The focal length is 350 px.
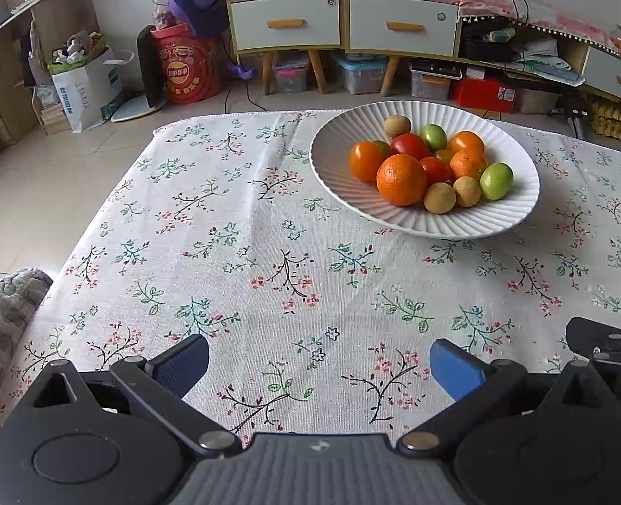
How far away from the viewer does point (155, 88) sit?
3.800ft

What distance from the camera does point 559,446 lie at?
0.046 m

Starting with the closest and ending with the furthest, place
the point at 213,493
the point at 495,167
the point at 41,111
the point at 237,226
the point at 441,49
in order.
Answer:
the point at 213,493 < the point at 495,167 < the point at 237,226 < the point at 441,49 < the point at 41,111

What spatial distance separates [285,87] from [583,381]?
1300 mm

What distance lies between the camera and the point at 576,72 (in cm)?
85.7

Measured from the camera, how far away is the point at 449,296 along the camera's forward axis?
23.3 cm

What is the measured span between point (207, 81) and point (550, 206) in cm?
126.9

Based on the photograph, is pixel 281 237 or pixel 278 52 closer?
pixel 281 237

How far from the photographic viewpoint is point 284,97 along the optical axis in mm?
1173

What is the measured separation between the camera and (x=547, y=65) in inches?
34.63

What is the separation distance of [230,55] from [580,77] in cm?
134.4

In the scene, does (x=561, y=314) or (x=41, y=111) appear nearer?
(x=561, y=314)

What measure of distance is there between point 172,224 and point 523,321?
30.7 cm

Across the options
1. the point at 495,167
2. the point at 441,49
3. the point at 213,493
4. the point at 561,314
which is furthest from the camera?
the point at 441,49

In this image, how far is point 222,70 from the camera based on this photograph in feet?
4.011

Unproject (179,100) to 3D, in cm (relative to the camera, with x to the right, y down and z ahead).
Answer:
(-52.4, -60.8, 121.8)

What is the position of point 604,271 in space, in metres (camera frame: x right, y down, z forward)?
(0.272, 0.015, 0.234)

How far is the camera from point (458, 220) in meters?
0.245

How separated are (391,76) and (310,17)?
1.167 ft

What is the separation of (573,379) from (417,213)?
0.200 meters

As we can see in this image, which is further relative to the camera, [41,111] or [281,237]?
[41,111]

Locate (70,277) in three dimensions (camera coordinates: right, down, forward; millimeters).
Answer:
(-229, 22, 271)

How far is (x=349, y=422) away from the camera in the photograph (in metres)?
0.184
